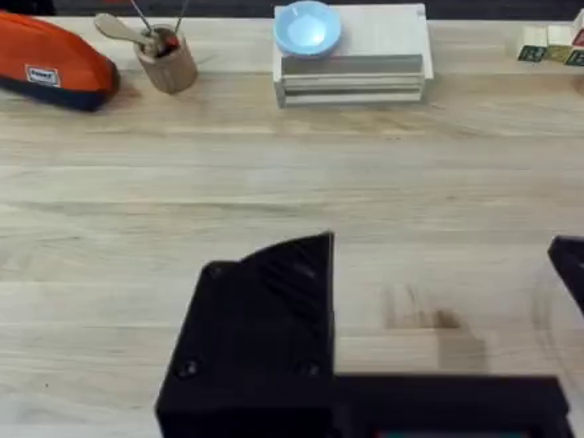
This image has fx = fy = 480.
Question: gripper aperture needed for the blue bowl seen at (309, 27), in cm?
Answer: 7.9 centimeters

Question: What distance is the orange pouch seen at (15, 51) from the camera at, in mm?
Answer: 550 millimeters

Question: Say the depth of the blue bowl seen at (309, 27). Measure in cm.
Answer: 57.0 centimeters

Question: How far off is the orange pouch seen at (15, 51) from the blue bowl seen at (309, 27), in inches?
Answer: 13.3 inches

